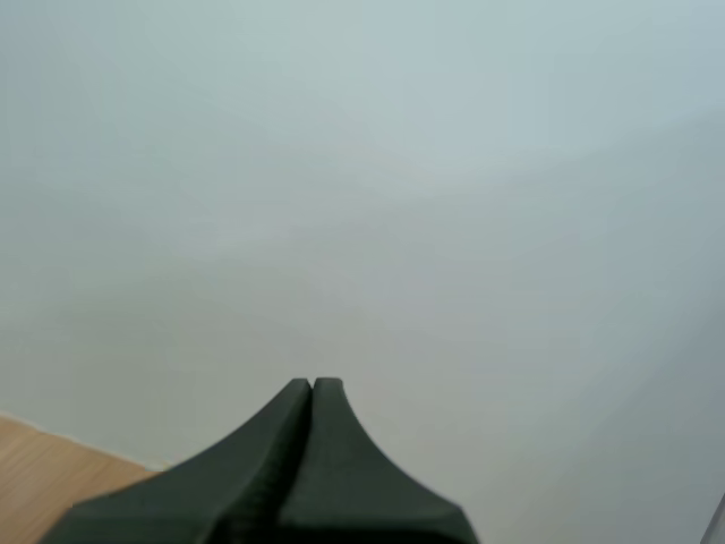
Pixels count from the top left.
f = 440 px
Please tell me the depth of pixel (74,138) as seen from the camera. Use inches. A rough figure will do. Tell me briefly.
Pixel (74,138) lies at roughly 15 inches from the camera.

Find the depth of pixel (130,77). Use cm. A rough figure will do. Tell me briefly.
From the lens, pixel (130,77) is about 38 centimetres away.

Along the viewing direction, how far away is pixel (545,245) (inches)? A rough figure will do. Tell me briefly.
The depth of pixel (545,245) is 16 inches.

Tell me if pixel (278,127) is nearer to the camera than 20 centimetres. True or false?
False.

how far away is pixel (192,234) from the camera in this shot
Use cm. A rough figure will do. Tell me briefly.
The distance between the lens and pixel (192,234) is 40 centimetres.

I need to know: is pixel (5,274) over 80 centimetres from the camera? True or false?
False.

